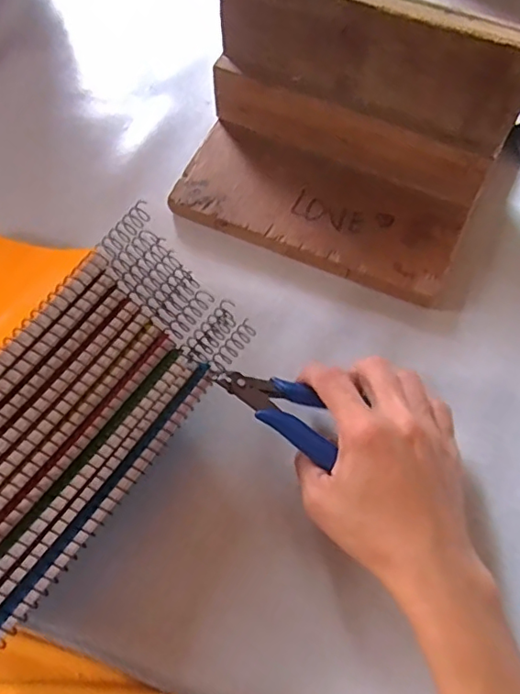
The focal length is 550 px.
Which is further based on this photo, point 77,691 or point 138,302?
point 77,691

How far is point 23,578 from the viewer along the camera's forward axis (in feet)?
0.82

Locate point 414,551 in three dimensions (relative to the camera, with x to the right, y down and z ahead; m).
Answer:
(0.074, 0.097, 0.263)

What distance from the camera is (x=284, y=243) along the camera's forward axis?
15.32 inches

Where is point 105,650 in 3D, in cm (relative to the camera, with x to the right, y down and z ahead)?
(-8.2, 16.1, 29.0)

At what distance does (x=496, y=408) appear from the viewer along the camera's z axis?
1.158 feet

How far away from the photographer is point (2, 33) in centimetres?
49.7

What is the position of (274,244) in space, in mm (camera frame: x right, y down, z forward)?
(11, -74, 393)

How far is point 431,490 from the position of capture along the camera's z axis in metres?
0.28

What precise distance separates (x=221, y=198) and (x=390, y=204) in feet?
0.41

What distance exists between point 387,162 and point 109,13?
49.1 cm

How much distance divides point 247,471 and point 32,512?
0.426 feet

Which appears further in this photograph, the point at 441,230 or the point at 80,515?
the point at 441,230

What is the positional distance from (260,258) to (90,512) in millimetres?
230

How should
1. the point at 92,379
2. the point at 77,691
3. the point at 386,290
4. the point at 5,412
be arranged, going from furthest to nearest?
the point at 77,691 → the point at 386,290 → the point at 92,379 → the point at 5,412

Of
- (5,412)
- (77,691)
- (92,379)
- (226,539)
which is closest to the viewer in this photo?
(5,412)

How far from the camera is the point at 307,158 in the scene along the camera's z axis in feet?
1.37

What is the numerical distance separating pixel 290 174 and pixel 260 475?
0.23 meters

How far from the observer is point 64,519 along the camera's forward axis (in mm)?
265

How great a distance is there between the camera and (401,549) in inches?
10.46

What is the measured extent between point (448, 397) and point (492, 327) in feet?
0.21

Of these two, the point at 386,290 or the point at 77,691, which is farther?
the point at 77,691

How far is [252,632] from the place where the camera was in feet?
1.00
